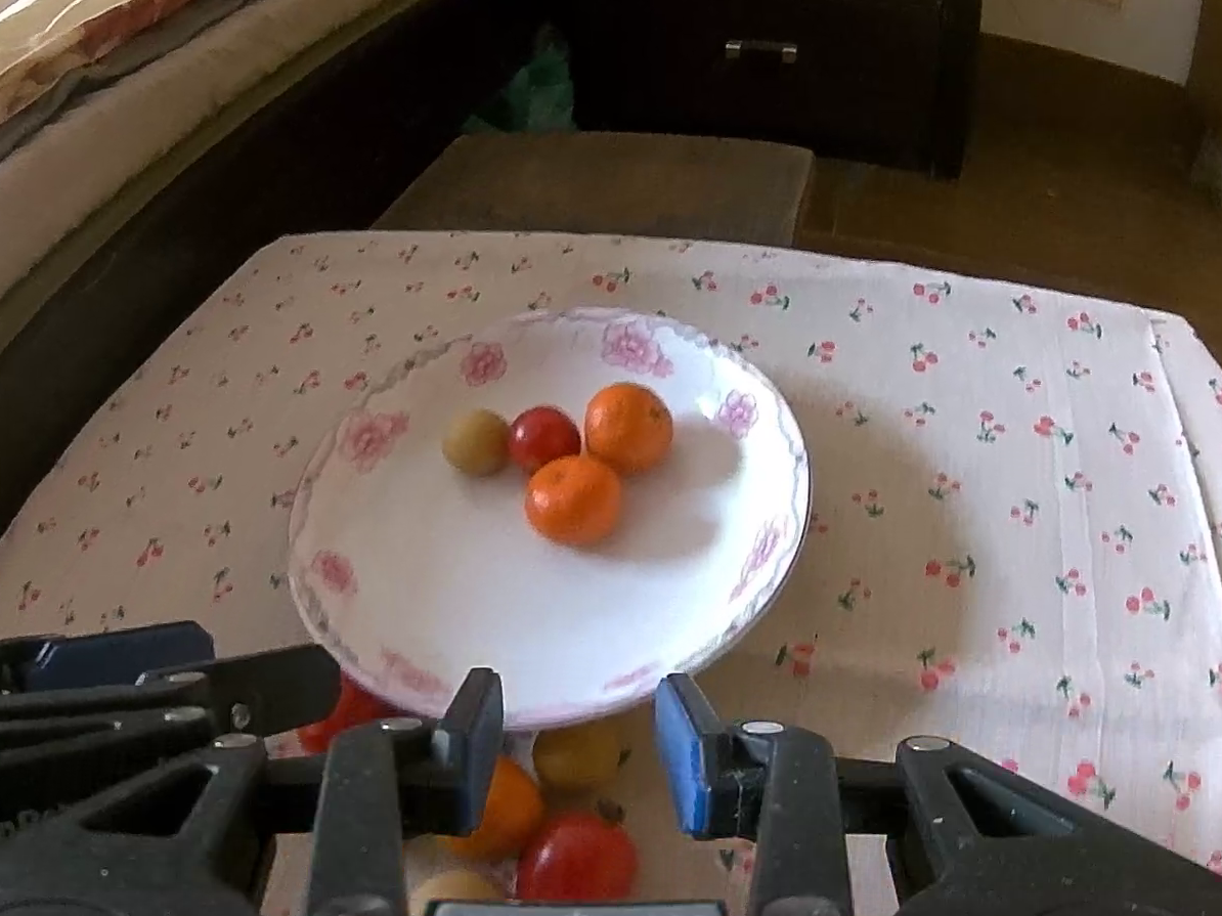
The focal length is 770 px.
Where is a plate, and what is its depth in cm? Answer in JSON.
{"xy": [423, 575], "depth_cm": 27.8}
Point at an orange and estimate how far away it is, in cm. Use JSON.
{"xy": [627, 423], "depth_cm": 27.4}
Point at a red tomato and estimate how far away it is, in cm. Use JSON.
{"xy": [581, 857], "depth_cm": 19.0}
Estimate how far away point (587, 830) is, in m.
0.195
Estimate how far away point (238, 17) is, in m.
0.441
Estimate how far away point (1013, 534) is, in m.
0.252
